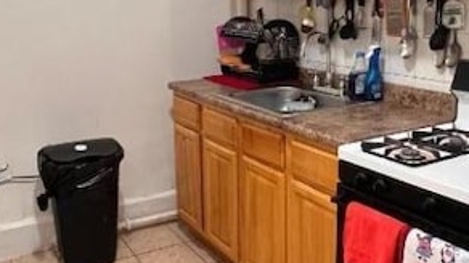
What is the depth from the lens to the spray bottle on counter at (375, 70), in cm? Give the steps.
Edge pixels: (376, 45), (373, 101)
Real size across the line of sight ≈ 24.5 cm
Size in pixels = √((376 − 373)² + (101 − 45)²) = 56 px
Focal length ≈ 560 px
Depth = focal length × real size / size in pixels = 560 × 24.5 / 56 = 245.0 cm
